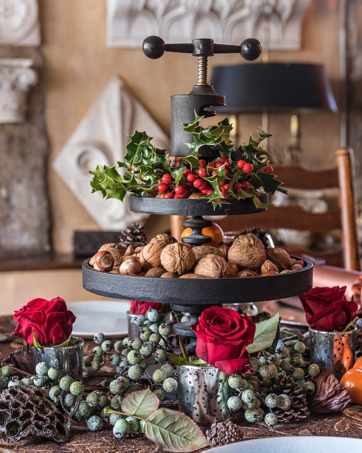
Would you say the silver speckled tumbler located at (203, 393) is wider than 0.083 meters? nope
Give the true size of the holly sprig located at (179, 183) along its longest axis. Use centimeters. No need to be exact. 22 centimeters
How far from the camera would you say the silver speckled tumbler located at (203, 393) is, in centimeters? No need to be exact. 97 centimeters
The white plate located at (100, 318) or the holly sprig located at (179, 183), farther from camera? the white plate
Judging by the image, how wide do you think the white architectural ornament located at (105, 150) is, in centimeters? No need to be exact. 41 centimeters
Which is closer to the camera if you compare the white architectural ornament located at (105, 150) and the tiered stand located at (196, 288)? the tiered stand
